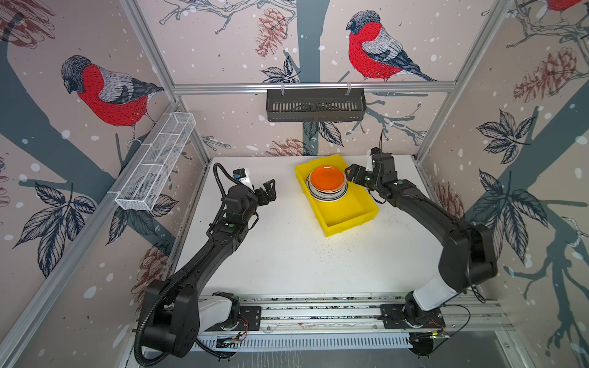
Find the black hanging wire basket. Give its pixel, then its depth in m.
(284, 105), 0.969 m
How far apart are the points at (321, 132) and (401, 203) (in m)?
0.667
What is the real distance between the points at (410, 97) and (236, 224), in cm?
93.6
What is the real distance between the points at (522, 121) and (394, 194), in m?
0.454
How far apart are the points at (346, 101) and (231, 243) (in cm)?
74.9
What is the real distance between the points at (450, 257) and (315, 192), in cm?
63.7
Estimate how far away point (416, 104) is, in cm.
105.7
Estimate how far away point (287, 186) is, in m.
1.095
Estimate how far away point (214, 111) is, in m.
1.074
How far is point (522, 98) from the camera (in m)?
0.671
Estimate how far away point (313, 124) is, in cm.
114.5
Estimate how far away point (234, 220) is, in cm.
65.2
